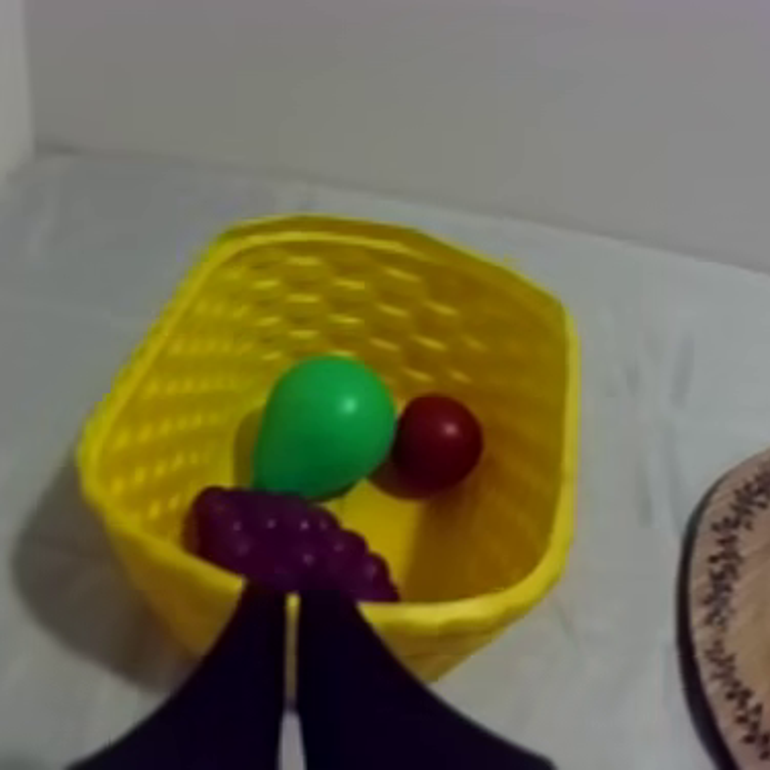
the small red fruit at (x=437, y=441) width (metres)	0.047
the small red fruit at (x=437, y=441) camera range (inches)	16.0
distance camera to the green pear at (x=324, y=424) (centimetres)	39.8
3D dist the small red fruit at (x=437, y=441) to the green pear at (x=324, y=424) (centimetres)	6.1
